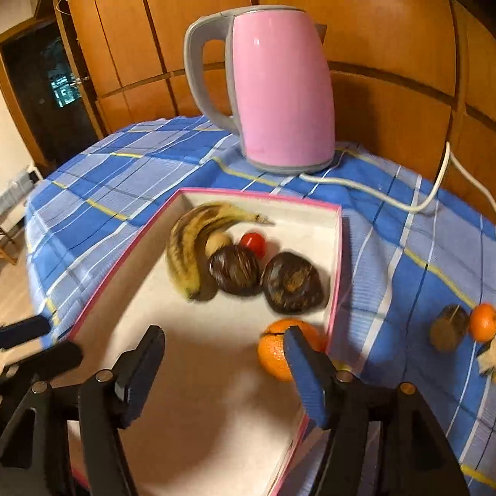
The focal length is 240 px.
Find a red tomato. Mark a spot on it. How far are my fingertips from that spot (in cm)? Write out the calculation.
Where the fingertips would meet: pixel (225, 331), depth ≈ 12.9 cm
Red tomato: pixel (253, 242), depth ≈ 20.1 cm
Ahead = object depth − fingertip depth = 20.1 − 12.9 = 7.2 cm
Right of the fingertips ≈ 2.5 cm
Down from the fingertips ≈ -5.7 cm
Total distance = √(ahead² + right² + down²) = √(7.2² + 2.5² + (-5.7)²) = 9.5 cm
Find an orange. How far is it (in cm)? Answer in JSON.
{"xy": [272, 355], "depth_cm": 12.8}
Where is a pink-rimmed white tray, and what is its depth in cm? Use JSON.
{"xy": [337, 267], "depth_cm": 16.0}
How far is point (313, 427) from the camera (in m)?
0.119
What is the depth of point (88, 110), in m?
1.312
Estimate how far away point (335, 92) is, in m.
0.297
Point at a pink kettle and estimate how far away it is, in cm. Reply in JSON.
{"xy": [278, 88], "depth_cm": 20.6}
